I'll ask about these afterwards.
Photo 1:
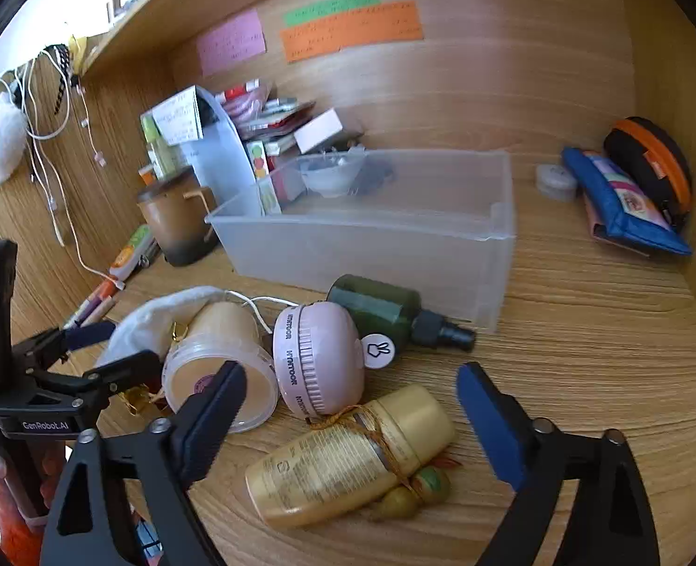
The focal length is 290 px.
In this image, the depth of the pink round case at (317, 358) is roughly 5.1 inches.
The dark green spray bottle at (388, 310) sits 6.6 inches from the camera.
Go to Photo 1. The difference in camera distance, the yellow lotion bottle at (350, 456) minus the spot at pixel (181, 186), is -7.1 inches.
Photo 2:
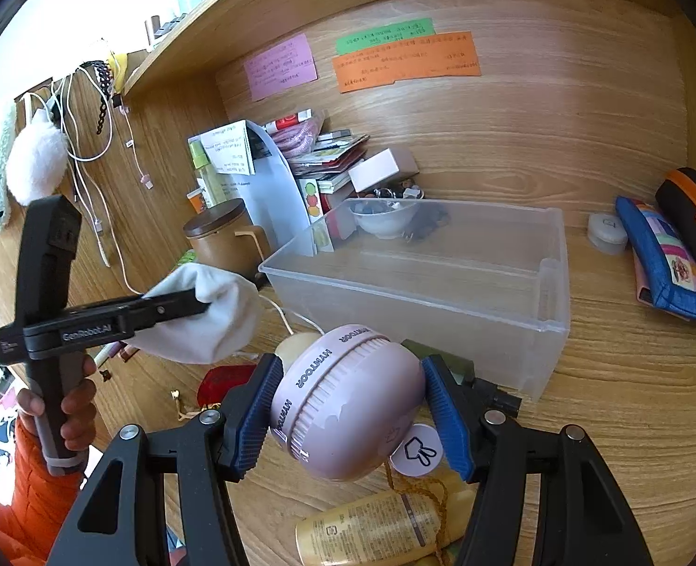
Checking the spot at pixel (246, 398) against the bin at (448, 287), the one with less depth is the spot at pixel (246, 398).
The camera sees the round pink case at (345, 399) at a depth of 3.2 inches.
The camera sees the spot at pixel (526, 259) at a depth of 10.6 inches.
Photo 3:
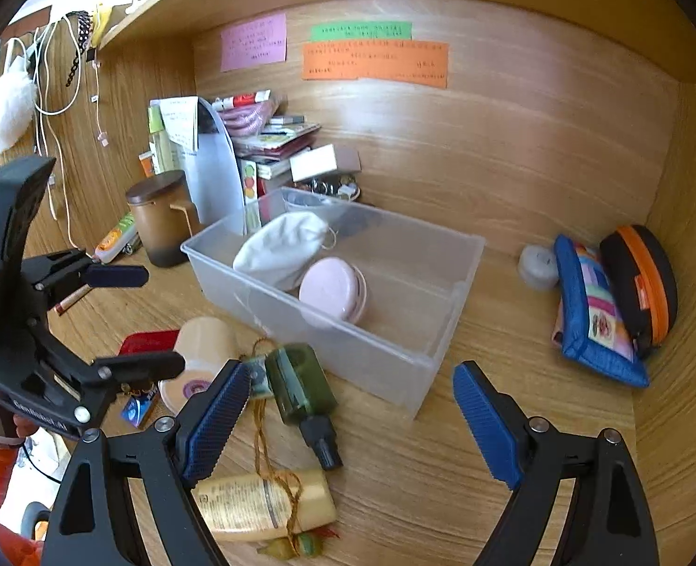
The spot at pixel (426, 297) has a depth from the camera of 12.1 inches.
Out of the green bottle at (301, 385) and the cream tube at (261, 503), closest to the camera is the cream tube.
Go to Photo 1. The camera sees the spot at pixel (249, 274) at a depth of 11.3 inches.
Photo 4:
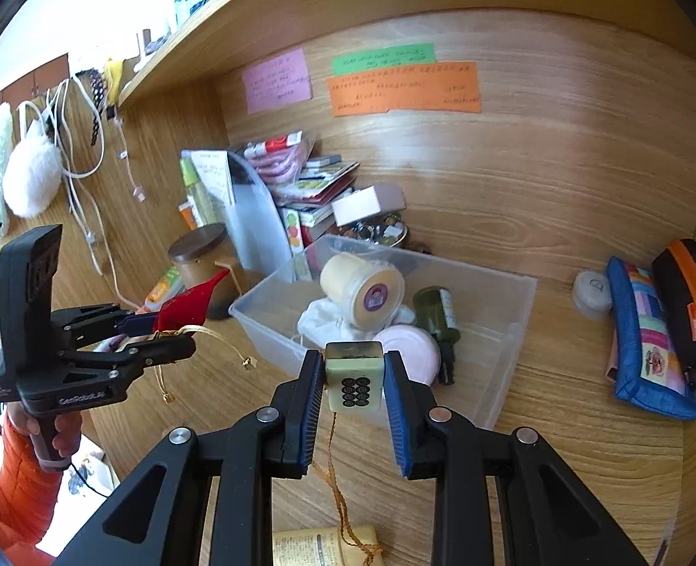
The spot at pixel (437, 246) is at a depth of 16.1 inches.
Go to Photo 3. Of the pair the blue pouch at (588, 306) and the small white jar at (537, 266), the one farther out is the small white jar.
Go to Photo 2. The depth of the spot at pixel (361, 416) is 3.1 inches.
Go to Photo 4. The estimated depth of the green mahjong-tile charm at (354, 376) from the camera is 4.5 inches.
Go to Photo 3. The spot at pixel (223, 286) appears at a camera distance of 9.9 inches.
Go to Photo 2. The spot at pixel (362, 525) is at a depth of 4.4 inches.
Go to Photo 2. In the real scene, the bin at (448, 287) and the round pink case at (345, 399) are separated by 9.4 inches, point to point.
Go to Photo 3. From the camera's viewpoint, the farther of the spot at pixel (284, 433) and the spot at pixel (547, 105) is the spot at pixel (547, 105).
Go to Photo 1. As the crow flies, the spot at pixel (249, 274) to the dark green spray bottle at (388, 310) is 6.9 inches.
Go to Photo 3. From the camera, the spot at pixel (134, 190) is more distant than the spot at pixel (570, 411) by 3.9 inches.
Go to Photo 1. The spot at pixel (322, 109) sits 15.5 inches from the camera.
